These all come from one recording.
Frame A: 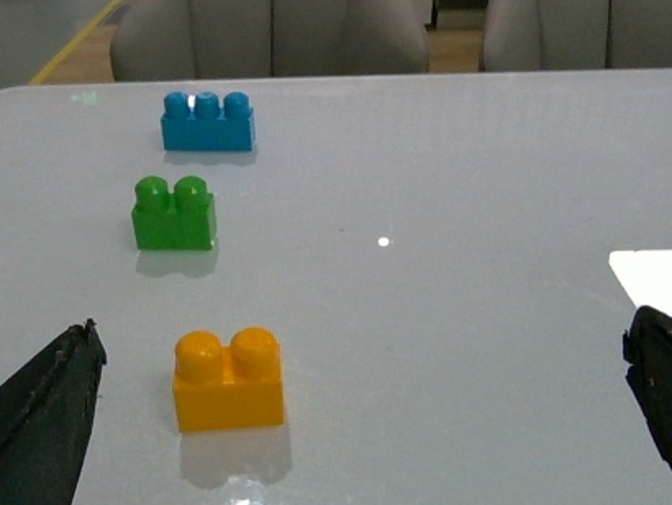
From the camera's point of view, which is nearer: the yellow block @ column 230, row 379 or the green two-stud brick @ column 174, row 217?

The yellow block.

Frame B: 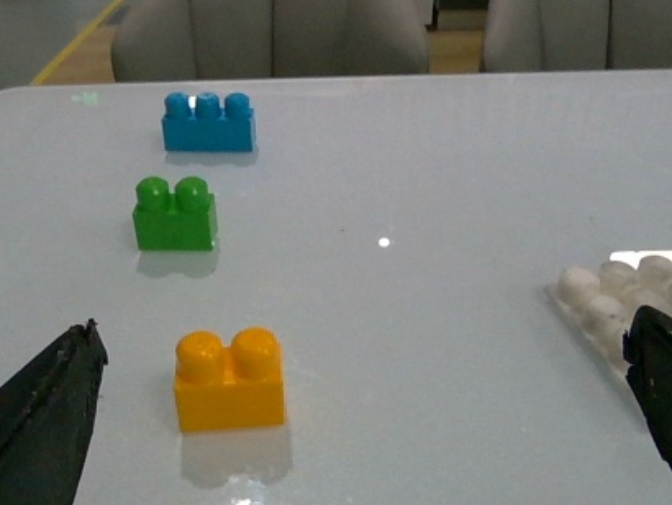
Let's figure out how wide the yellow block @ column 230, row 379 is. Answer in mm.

About 63 mm.

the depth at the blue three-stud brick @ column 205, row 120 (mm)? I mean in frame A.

About 693 mm.

